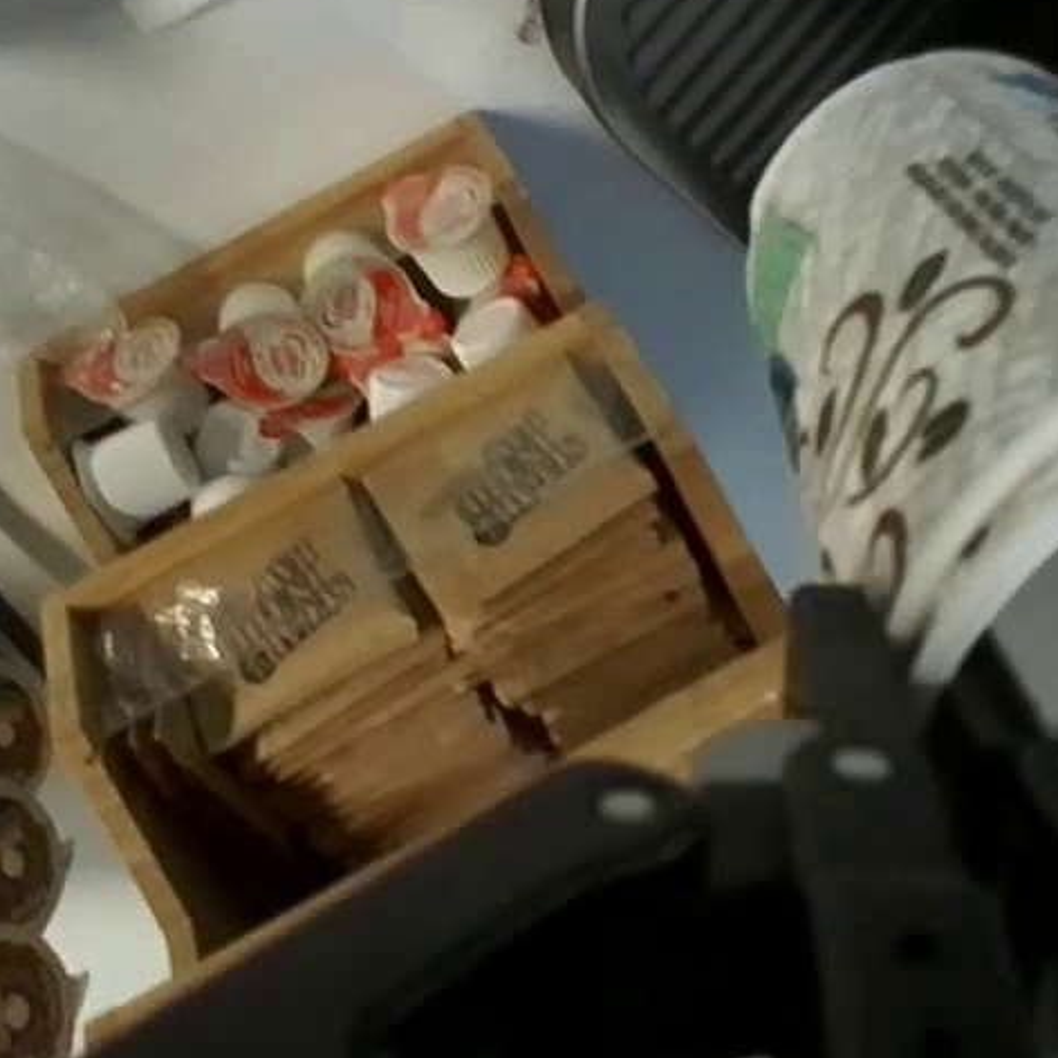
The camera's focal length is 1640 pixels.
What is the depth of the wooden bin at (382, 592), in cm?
38.7
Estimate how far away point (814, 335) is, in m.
0.215
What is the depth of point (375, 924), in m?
0.106
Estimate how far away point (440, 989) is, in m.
0.100
